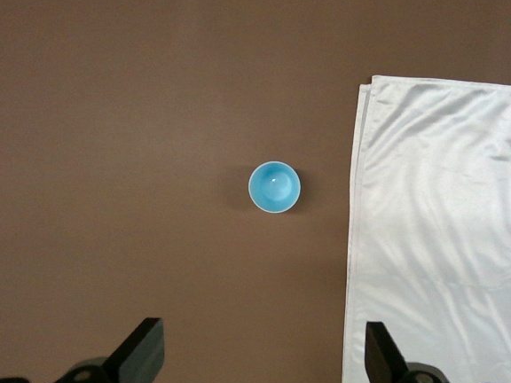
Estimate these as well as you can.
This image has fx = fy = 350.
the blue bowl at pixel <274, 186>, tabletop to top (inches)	1.8
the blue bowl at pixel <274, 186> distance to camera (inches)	23.3
